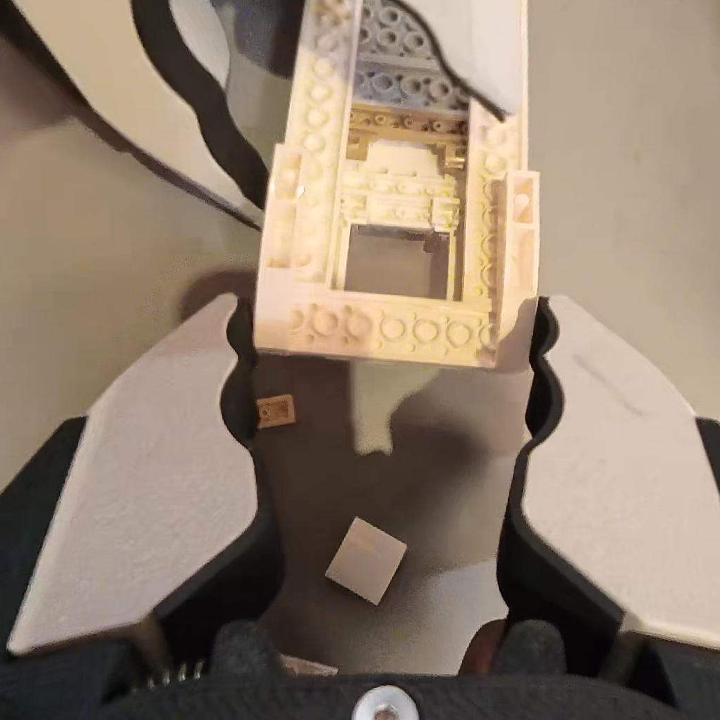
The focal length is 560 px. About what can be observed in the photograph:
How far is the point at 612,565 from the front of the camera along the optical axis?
0.219 feet

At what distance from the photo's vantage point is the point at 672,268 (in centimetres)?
16.7

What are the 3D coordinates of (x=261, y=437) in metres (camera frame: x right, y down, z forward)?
(-0.027, 0.021, 0.163)

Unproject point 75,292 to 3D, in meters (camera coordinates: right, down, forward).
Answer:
(-0.082, -0.021, 0.169)

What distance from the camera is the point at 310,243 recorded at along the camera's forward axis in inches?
5.39

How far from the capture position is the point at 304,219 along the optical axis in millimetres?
137

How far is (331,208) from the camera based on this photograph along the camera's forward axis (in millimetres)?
140

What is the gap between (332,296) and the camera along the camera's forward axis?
13.4 cm

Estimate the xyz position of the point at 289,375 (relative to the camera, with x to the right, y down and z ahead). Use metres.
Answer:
(-0.019, 0.003, 0.165)

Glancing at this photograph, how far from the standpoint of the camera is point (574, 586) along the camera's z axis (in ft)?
0.21

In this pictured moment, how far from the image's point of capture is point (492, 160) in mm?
142

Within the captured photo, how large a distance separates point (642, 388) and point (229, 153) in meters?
0.12

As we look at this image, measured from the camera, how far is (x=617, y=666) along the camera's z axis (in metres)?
0.06
